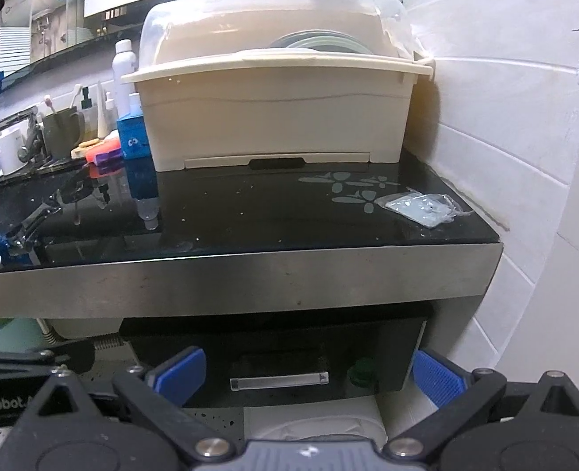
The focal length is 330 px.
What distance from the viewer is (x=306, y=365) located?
19.38 inches

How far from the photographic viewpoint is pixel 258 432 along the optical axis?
0.619 metres

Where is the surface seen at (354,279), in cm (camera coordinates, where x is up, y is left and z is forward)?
(-4.4, -6.5, 33.0)

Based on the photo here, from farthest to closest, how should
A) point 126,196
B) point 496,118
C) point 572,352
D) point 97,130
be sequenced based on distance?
point 97,130 → point 126,196 → point 496,118 → point 572,352

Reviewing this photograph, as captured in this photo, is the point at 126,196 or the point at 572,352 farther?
the point at 126,196

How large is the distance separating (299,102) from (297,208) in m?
0.182

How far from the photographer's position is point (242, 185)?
424 mm

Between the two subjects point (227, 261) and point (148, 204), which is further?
point (148, 204)

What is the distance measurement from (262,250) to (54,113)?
709 millimetres

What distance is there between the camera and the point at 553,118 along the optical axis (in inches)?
9.20

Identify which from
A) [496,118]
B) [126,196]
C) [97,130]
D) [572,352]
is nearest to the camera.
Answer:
[572,352]

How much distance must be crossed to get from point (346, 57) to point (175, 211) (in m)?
0.290

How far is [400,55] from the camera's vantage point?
479mm

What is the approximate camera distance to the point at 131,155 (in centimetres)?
57.4

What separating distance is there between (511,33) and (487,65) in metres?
0.063

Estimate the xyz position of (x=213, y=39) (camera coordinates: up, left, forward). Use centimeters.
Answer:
(31.8, 12.3, 46.3)

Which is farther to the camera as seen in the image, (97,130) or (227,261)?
(97,130)

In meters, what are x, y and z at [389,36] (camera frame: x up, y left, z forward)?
(0.361, -0.170, 0.505)

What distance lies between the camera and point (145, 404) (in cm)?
6.9

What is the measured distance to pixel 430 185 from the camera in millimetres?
427

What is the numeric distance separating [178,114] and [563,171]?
1.582 ft

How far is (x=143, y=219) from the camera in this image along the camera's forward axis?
35.8 cm

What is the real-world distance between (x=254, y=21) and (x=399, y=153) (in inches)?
12.80
